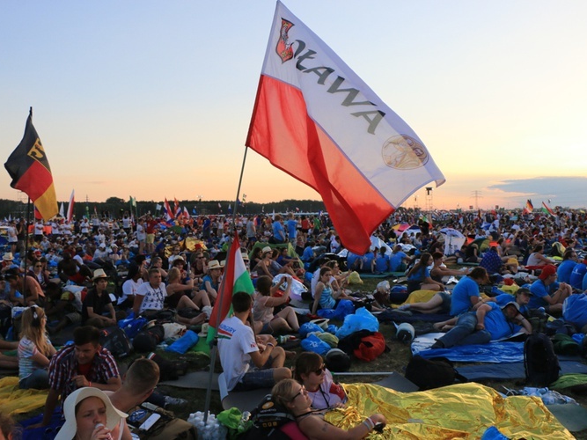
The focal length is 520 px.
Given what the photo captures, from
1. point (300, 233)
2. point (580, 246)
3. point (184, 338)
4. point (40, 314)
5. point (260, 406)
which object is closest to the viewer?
point (260, 406)

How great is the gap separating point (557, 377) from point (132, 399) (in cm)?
453

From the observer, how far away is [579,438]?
442 centimetres

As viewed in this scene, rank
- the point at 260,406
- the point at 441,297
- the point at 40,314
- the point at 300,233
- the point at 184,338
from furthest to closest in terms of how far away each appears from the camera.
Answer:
the point at 300,233 > the point at 441,297 > the point at 184,338 > the point at 40,314 > the point at 260,406

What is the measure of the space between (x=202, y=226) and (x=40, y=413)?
28.9m

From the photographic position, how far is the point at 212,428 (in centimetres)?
435

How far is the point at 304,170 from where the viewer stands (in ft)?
15.3

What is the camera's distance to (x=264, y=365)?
5.46 meters

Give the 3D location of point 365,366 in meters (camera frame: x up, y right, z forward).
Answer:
(-1.84, 0.91, 6.54)

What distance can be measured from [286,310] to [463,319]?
264 cm

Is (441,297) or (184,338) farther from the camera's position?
(441,297)

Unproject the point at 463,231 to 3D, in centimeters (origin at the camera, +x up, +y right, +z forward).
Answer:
(-60, 859, 2632)

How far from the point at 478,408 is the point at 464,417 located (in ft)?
0.65

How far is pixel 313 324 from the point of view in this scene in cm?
814

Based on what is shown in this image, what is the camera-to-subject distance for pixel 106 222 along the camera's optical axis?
4125 cm

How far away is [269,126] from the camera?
15.6 ft

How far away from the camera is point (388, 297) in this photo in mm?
10718

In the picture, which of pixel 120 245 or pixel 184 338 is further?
pixel 120 245

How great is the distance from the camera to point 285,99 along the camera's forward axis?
188 inches

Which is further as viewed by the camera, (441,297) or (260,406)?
(441,297)

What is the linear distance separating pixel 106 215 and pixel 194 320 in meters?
47.2

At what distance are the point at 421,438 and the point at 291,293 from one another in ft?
22.5

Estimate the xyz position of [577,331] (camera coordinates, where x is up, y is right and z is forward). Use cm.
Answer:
(-162, 415, 758)
